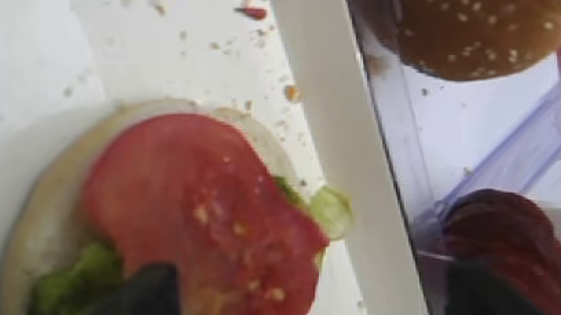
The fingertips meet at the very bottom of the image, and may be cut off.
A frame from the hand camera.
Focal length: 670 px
> Looking at the image, does the red tomato slice near (x=200, y=230) sit to the right of the end effector? Reply YES or NO.
NO
